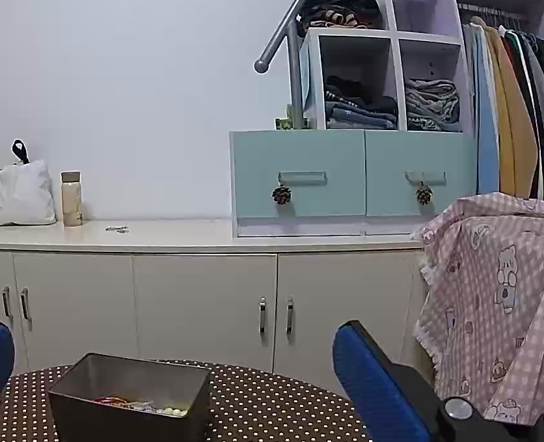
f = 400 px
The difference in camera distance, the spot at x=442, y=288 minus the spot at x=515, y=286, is 11 inches.
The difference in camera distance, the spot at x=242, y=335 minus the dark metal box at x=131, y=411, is 28 inches.
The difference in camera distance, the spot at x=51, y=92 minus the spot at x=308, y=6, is 10 inches.
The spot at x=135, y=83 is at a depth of 53 inches.
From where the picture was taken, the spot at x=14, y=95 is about 52 inches away.
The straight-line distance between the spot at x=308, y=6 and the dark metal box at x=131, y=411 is 44 inches.
